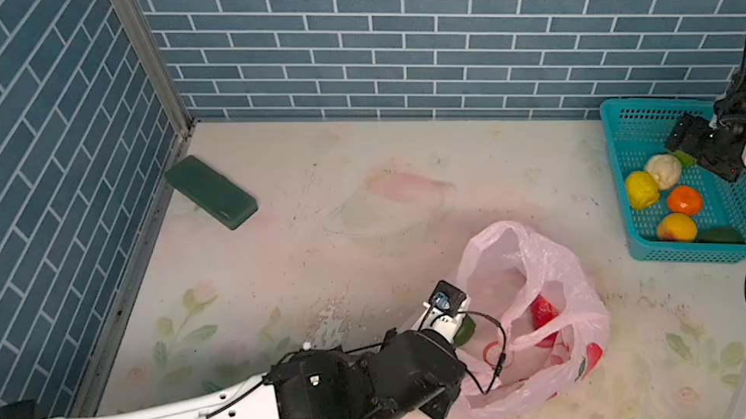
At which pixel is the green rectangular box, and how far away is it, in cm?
(207, 190), 111.0 cm
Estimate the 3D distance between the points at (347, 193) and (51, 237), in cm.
49.2
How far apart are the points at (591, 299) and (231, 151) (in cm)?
79.1
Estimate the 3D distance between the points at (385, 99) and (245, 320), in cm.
55.0
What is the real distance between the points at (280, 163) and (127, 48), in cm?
35.5
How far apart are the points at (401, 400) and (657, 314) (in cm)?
59.2
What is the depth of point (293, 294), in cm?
97.6
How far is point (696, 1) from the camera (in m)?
1.055
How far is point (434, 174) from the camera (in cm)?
115.8
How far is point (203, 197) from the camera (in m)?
1.093
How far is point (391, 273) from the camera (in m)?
1.010
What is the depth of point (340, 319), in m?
0.945
